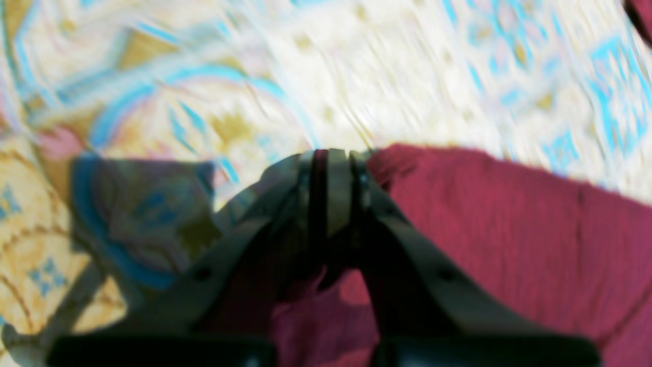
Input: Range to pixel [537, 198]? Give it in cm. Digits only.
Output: 15.6
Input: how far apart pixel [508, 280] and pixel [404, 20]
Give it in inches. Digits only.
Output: 5.7
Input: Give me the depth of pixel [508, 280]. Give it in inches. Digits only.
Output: 5.9
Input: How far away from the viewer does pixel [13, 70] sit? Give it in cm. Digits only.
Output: 8.8
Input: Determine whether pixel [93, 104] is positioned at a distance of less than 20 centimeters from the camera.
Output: Yes
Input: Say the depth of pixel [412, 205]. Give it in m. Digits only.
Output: 0.128
